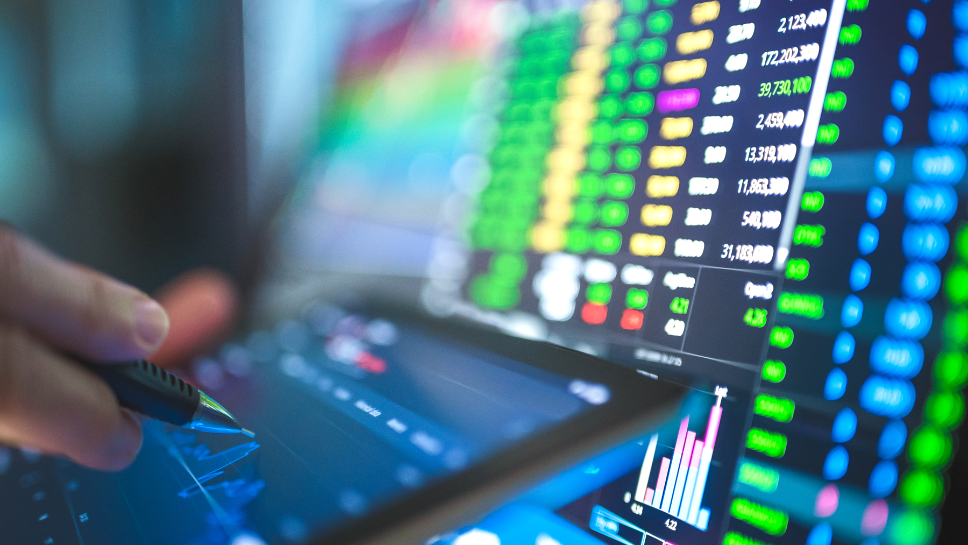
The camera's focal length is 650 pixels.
Prompt: From this photo, how wide is the stylus pen?
Response: around 1.1 cm

Prompt: Along the viewing direction, how far away is the stylus pen?
Response: around 14.8 cm

